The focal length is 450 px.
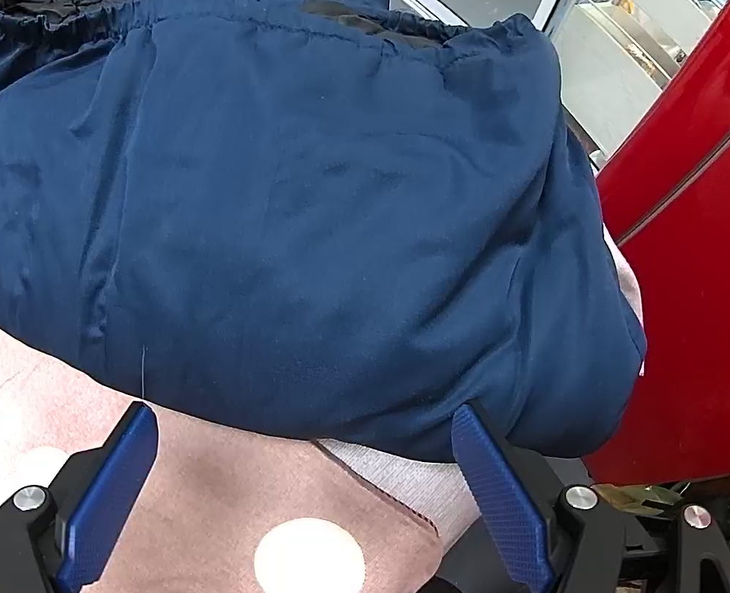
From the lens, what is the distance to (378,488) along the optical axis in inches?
10.80

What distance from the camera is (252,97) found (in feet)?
0.685

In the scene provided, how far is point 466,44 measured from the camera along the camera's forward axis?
248 millimetres

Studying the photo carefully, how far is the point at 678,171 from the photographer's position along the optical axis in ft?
1.689

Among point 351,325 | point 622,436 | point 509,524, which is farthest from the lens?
point 622,436

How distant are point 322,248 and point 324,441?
0.139m

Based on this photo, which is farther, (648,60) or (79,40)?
(648,60)

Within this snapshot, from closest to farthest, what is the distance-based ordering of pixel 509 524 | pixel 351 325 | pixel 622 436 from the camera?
pixel 509 524 < pixel 351 325 < pixel 622 436

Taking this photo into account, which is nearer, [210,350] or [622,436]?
[210,350]

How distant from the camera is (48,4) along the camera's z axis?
10.08 inches

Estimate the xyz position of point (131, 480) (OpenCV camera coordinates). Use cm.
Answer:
(-5.2, 4.3, 8.8)

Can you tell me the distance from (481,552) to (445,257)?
105.5 cm

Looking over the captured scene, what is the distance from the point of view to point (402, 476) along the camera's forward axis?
11.05 inches

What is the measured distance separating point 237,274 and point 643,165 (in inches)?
25.09

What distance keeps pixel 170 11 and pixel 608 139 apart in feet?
4.728

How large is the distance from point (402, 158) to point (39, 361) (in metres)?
0.291

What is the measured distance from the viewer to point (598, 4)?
3.569 feet

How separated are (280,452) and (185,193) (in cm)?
16.7

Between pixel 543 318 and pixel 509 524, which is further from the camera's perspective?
pixel 543 318

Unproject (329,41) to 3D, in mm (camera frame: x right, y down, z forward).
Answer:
(-17, -148, 235)

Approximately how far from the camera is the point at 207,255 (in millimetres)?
196

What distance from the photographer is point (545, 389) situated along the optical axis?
0.675ft

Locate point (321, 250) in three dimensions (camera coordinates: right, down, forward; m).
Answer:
(-0.018, -0.020, 0.193)
